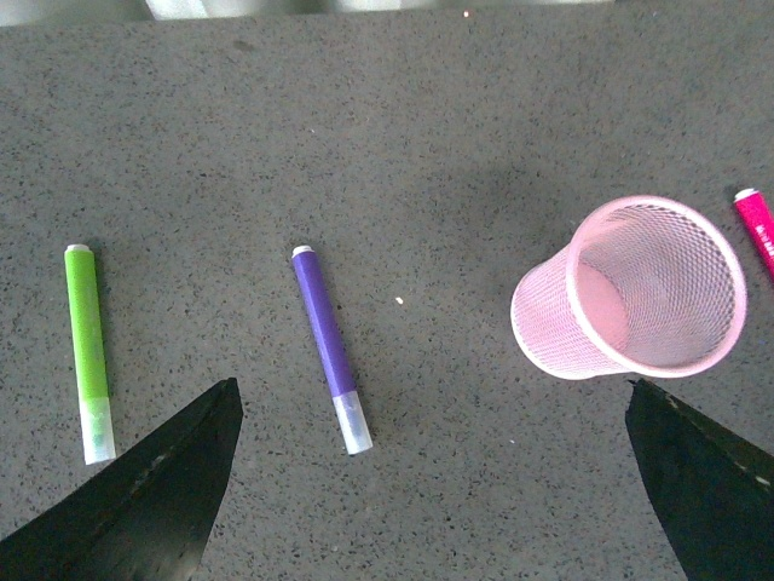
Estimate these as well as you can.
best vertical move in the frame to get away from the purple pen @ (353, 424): up
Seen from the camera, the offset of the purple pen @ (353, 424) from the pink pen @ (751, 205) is 29.0 cm to the left, 14.3 cm down and 7.3 cm back.
